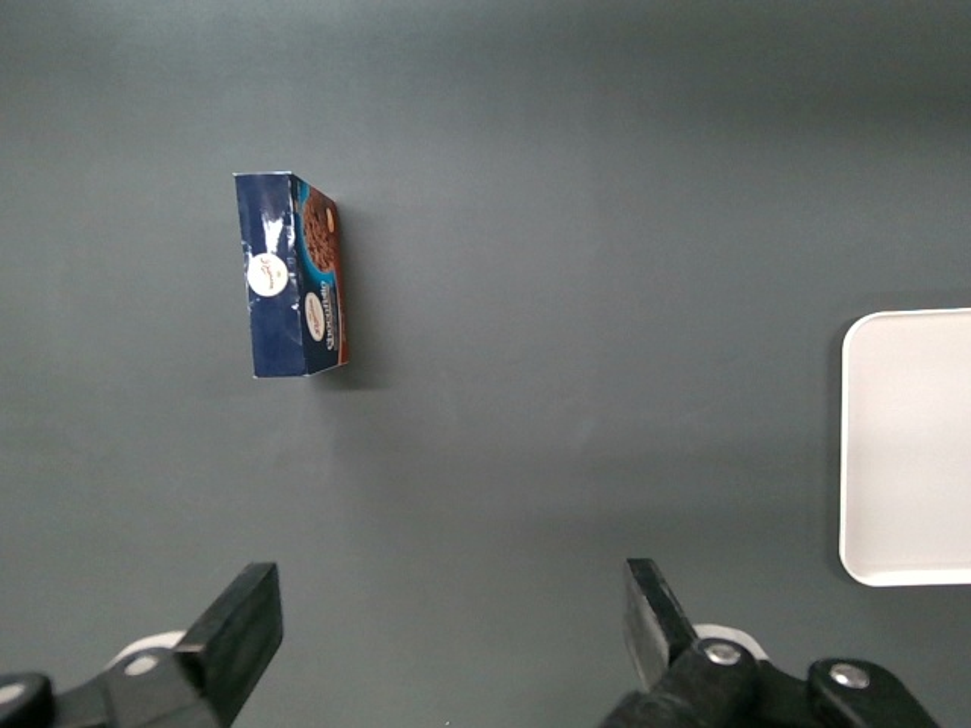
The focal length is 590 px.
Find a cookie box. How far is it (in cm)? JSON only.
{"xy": [292, 275], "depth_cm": 43.8}
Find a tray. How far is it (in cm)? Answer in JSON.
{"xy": [912, 448], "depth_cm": 56.2}
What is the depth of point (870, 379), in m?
0.556
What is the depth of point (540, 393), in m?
0.565
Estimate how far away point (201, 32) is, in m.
0.538
